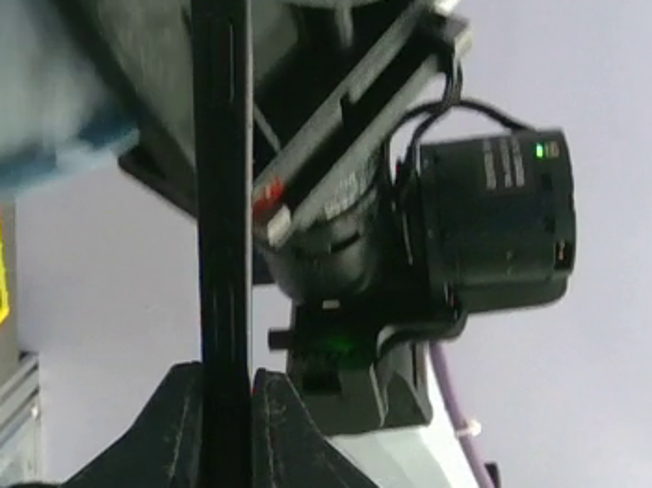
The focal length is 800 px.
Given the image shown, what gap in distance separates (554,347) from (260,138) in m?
0.735

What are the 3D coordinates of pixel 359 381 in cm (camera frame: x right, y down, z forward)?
(1.3, 5.6, 32.8)

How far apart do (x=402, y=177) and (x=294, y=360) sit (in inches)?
3.41

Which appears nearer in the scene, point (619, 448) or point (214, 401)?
point (214, 401)

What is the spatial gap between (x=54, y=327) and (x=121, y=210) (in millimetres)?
160

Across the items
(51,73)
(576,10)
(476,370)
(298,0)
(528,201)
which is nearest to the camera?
(51,73)

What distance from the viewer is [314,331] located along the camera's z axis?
0.330 m

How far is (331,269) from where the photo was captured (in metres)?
0.305

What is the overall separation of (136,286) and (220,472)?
76.9cm

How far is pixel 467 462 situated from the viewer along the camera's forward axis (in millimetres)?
435

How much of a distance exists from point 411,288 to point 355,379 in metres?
0.043

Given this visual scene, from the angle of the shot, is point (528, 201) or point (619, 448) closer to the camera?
point (528, 201)

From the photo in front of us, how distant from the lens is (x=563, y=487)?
0.921 meters

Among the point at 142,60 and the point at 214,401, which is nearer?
the point at 214,401

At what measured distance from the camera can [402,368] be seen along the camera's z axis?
0.344 m

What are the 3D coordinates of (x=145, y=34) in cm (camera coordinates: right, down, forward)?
(-4.0, -4.6, 17.5)

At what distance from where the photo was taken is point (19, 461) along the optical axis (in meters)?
0.850

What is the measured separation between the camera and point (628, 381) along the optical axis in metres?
0.895

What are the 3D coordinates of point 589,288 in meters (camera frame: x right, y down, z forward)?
(0.273, 0.048, 0.875)

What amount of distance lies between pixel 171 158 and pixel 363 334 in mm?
149

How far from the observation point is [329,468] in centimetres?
8.9

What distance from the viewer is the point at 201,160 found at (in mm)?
108

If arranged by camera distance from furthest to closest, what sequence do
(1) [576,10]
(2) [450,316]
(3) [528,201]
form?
1. (1) [576,10]
2. (2) [450,316]
3. (3) [528,201]
